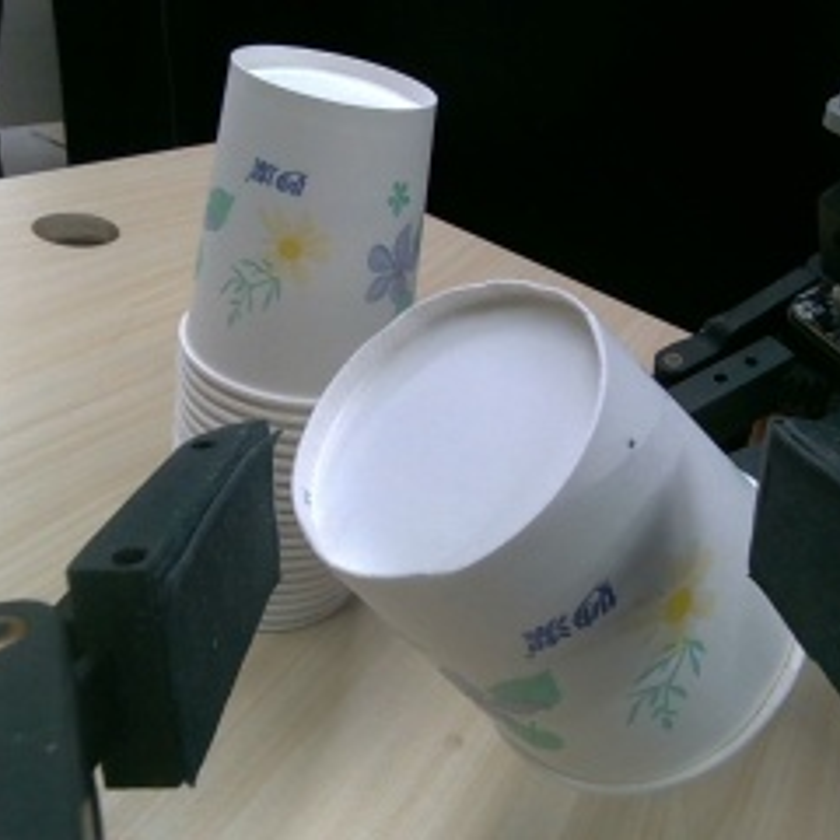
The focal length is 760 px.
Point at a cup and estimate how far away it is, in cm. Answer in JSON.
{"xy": [526, 526], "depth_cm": 10.3}
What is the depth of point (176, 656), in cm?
6.7
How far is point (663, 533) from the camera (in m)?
0.117
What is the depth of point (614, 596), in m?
0.116
